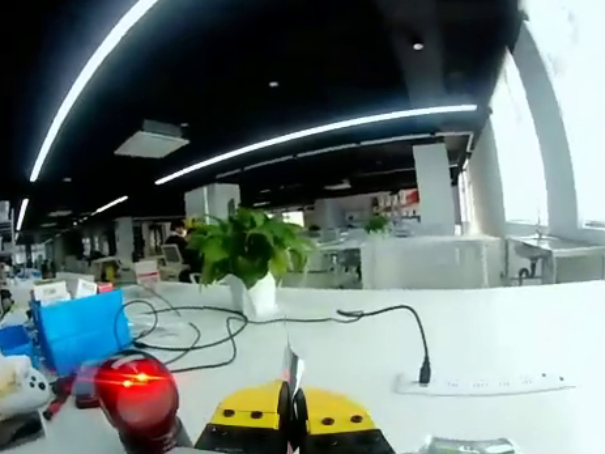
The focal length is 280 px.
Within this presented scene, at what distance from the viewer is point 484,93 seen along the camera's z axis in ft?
9.425

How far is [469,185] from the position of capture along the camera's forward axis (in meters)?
5.020

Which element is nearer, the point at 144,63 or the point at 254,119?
the point at 144,63

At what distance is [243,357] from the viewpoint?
1.612 feet

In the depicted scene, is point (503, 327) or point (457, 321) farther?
point (457, 321)

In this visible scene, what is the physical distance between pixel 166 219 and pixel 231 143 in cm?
204.4

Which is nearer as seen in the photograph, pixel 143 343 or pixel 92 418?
pixel 92 418

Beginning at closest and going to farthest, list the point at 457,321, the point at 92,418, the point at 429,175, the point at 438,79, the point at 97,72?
the point at 92,418, the point at 457,321, the point at 97,72, the point at 438,79, the point at 429,175

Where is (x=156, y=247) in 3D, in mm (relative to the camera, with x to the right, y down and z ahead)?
(-2847, 359, 4857)

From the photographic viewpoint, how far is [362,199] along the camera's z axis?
5.220 metres

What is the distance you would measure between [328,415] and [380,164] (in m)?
5.528

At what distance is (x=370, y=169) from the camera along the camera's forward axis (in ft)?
17.261

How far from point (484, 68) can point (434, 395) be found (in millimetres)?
3596

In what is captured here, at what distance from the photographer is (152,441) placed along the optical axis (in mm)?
181

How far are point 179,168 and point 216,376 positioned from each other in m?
4.947

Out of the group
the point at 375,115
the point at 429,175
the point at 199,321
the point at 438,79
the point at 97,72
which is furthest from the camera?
the point at 429,175

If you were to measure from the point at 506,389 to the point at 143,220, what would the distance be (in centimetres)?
581.6

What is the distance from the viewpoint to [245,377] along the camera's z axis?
410mm

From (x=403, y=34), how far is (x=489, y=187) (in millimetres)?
2943

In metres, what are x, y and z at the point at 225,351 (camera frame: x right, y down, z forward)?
(-0.162, 0.257, 0.523)

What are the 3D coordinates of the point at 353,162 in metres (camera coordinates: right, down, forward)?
(0.991, -1.262, 5.277)

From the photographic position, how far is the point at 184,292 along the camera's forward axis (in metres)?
1.169

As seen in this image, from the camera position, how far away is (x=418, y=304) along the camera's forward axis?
710 mm
